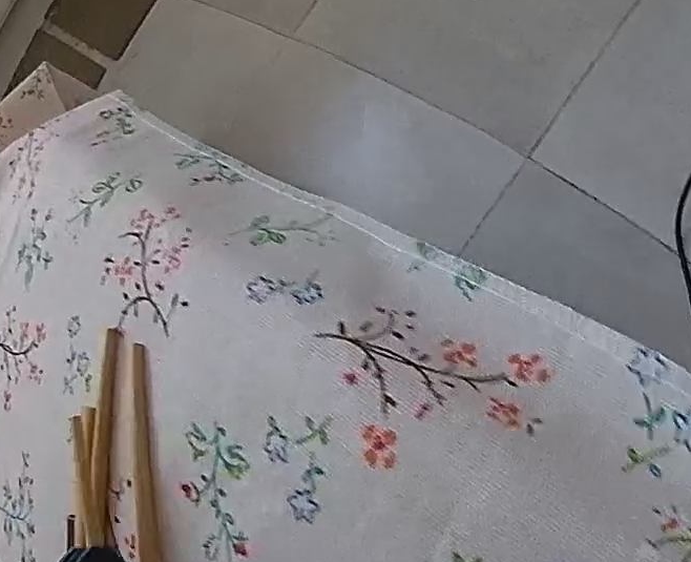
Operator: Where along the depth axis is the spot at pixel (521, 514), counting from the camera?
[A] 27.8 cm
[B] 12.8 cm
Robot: B
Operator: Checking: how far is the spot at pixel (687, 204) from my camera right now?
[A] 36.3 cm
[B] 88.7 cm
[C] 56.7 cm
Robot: A
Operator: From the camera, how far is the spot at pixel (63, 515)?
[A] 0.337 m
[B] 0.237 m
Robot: B
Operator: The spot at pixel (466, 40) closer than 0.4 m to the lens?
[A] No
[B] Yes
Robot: A
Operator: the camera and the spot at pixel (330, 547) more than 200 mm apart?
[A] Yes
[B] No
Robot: B
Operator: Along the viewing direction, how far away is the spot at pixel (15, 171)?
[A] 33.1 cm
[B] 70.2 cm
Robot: A
